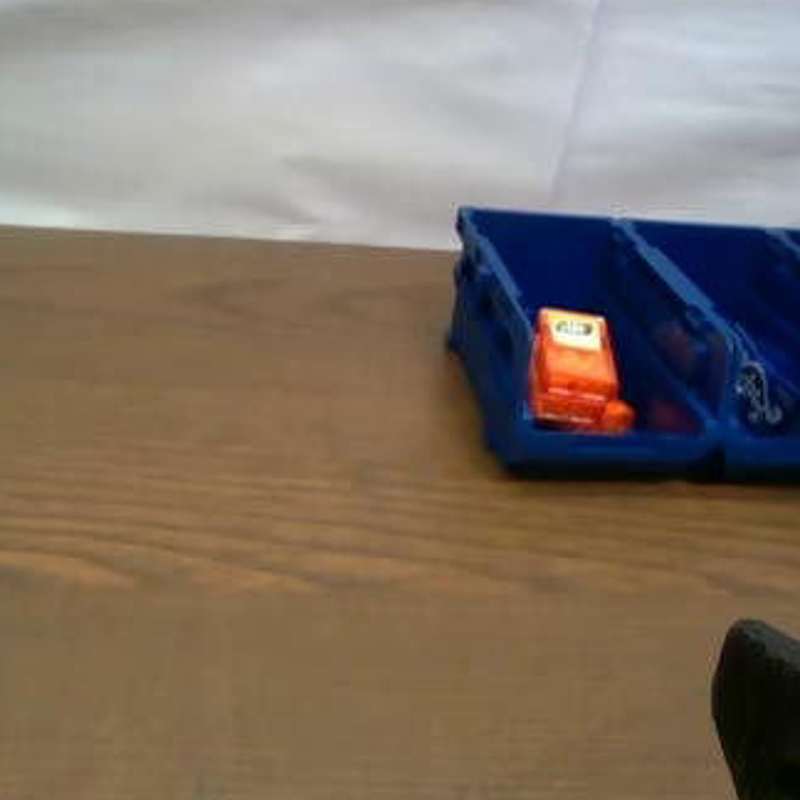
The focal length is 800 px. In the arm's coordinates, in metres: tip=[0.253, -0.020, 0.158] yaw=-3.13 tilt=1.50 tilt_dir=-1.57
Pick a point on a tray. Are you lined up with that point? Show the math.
Tray: pixel (579, 450)
Spot straight below the gripper: below the picture
Gap right in the picture: about 0.121 m
Gap up in the picture: about 0.245 m
Picture right, in the arm's axes = (cos(yaw), sin(yaw)) = (cos(-3.13), sin(-3.13)) = (-1.000, -0.012)
Picture up, in the arm's axes = (-sin(yaw), cos(yaw)) = (0.012, -1.000)
Move = gap right * picture right + gap up * picture up = 0.121 * (-1.000, -0.012) + 0.245 * (0.012, -1.000) = (-0.118, -0.246) m
Target = tip + move = (0.253, -0.020) + (-0.118, -0.246) = (0.135, -0.266) m
Length of the move = sqrt((-0.118)^2 + (-0.246)^2) = 0.273 m
Lined up (within 0.02 m)? 0.273 >= 0.02, so no
